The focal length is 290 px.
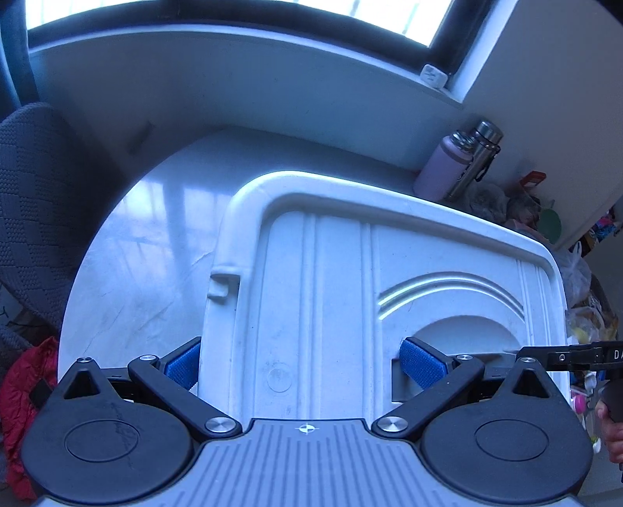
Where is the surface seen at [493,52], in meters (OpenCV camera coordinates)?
(0.393, -0.457, 0.393)

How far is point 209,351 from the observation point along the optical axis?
111 mm

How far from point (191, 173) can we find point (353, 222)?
47.0cm

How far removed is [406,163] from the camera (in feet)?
2.218

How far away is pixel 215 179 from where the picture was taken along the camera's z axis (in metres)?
0.512

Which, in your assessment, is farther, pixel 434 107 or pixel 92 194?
pixel 92 194

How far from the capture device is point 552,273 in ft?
0.612

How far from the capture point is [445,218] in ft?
0.492

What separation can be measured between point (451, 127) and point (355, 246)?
626 mm

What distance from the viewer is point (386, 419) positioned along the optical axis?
6.5 centimetres

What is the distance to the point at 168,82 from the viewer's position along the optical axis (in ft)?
1.675

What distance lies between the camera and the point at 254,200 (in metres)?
0.130

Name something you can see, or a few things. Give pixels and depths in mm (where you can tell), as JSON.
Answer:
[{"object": "steel flask", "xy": [477, 156], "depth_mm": 558}, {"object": "grey chair", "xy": [35, 202]}, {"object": "pink bottle", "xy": [447, 167], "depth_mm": 550}, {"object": "pale table", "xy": [148, 253], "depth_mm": 395}, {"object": "large white plastic box lid", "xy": [351, 280], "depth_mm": 130}]

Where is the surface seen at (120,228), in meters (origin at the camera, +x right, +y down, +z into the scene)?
(-0.304, -0.066, 0.404)

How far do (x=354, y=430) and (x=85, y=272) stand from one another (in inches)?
17.55

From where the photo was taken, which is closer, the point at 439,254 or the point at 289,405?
the point at 289,405

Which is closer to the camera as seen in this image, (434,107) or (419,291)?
(419,291)

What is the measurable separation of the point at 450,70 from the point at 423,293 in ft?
2.275
